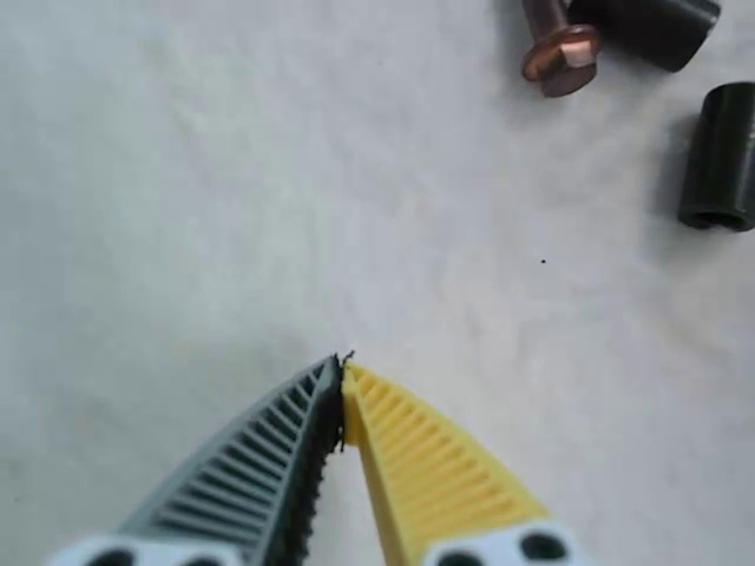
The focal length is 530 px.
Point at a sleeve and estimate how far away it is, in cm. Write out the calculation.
Pixel: (720, 159)
Opposite edges: (716, 89), (716, 225)
Apparent size = 225 − 89 = 136 px
Physical size ≈ 3.5 cm
Depth = focal length × physical size / apparent size = 530 × 3.5 / 136 = 13.6 cm
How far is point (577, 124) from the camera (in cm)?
14.8
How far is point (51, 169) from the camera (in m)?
0.151
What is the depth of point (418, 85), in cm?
15.2
